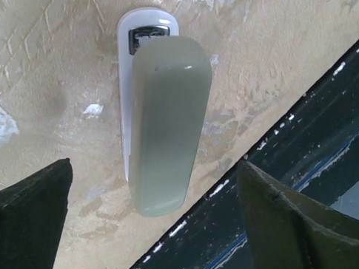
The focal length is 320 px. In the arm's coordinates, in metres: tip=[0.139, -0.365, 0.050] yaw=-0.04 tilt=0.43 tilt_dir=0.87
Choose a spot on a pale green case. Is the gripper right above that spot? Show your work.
Pale green case: at (167, 119)
Spot straight below the gripper: (154, 167)
Offset right in the image ≈ 0.003 m
Offset up in the image ≈ 0.030 m
Image right, in the arm's axes = (cos(yaw), sin(yaw)) = (cos(-0.04), sin(-0.04)) = (0.999, -0.040)
Image up, in the arm's axes = (-sin(yaw), cos(yaw)) = (0.040, 0.999)
Move = offset right × image right + offset up × image up = 0.003 × (0.999, -0.040) + 0.030 × (0.040, 0.999) = (0.004, 0.030) m
New position = tip + move = (0.139, -0.365) + (0.004, 0.030) = (0.143, -0.335) m
Distance to move = √(0.004² + 0.030²) = 0.030 m
Lined up (within 0.02 m)? 0.030 ≥ 0.02, so no
